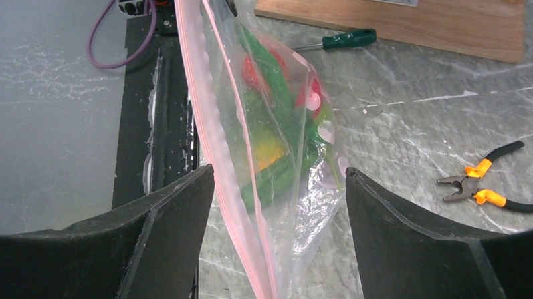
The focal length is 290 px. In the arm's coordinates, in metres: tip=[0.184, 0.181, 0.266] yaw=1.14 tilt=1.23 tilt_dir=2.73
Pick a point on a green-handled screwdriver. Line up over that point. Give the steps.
Green-handled screwdriver: at (359, 38)
Spot straight below the gripper: (294, 218)
Gap right in the image ~ 0.105 m
Gap up in the image ~ 0.276 m
Image right, in the arm's axes = (cos(yaw), sin(yaw)) = (cos(1.14), sin(1.14)) = (0.418, 0.909)
Image up, in the arm's axes = (-sin(yaw), cos(yaw)) = (-0.909, 0.418)
Move = gap right * image right + gap up * image up = 0.105 * (0.418, 0.909) + 0.276 * (-0.909, 0.418) = (-0.207, 0.211) m
Target = tip + move = (0.184, 0.181) + (-0.207, 0.211) = (-0.023, 0.392) m
Distance to move = sqrt((-0.207)**2 + 0.211**2) = 0.296 m
Lined up before moving (within 0.02 m)? 0.296 >= 0.02, so no
